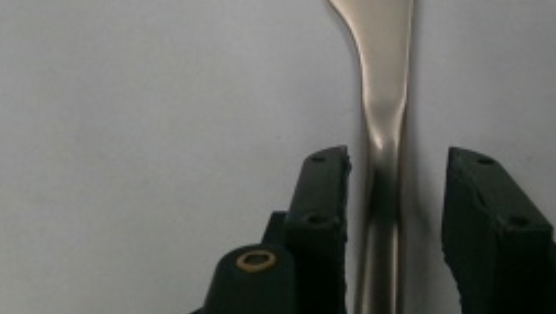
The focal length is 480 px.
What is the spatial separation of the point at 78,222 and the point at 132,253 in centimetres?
1.6

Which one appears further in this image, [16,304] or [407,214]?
[16,304]

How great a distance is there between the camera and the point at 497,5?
10.6 centimetres

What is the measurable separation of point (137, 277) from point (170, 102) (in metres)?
0.045

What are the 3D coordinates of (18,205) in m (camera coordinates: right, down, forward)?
(-0.065, 0.012, 0.132)

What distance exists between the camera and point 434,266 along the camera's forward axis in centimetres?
11.4

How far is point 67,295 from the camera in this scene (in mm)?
132

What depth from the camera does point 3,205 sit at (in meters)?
0.133

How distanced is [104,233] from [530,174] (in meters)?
0.107

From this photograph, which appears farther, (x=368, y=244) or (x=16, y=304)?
(x=16, y=304)

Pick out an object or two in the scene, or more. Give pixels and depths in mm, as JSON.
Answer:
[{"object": "knife", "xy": [374, 51], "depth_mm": 112}]

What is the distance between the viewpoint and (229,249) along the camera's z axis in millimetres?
123

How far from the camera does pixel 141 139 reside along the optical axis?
12.5 cm

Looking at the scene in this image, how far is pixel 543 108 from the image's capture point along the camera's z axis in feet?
0.349

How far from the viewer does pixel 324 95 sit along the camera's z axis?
11.6 centimetres

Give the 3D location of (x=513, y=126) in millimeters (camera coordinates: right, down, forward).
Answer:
(56, -7, 108)
